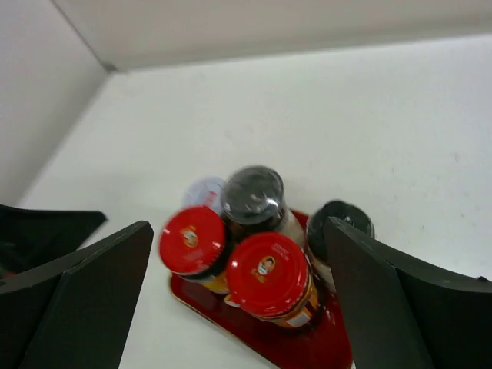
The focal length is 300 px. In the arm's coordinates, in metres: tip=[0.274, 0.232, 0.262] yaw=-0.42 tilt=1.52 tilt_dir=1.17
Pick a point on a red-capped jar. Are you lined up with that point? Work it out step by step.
Red-capped jar: at (272, 287)
Going straight down, the gripper lands at: (285, 289)
Gap right in the image ~ -0.010 m
Gap up in the image ~ 0.002 m
Image right, in the arm's axes = (cos(yaw), sin(yaw)) = (cos(-0.42), sin(-0.42)) = (0.913, -0.408)
Image up, in the arm's axes = (-sin(yaw), cos(yaw)) = (0.408, 0.913)
Move = gap right * image right + gap up * image up = -0.010 * (0.913, -0.408) + 0.002 * (0.408, 0.913) = (-0.008, 0.006) m
Target = tip + move = (0.274, 0.232) + (-0.008, 0.006) = (0.266, 0.238) m
Length of the move = sqrt((-0.008)**2 + 0.006**2) = 0.010 m
Lined up (within 0.02 m)? 0.010 < 0.02, so yes
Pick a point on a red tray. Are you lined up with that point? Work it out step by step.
Red tray: at (320, 346)
Going straight down, the gripper lands at: (285, 289)
Gap right in the image ~ 0.003 m
Gap up in the image ~ -0.017 m
Image right, in the arm's axes = (cos(yaw), sin(yaw)) = (cos(-0.42), sin(-0.42)) = (0.913, -0.408)
Image up, in the arm's axes = (-sin(yaw), cos(yaw)) = (0.408, 0.913)
Move = gap right * image right + gap up * image up = 0.003 * (0.913, -0.408) + (-0.017) * (0.408, 0.913) = (-0.004, -0.017) m
Target = tip + move = (0.274, 0.232) + (-0.004, -0.017) = (0.270, 0.215) m
Length of the move = sqrt((-0.004)**2 + (-0.017)**2) = 0.017 m
Lined up (within 0.02 m)? 0.017 < 0.02, so yes
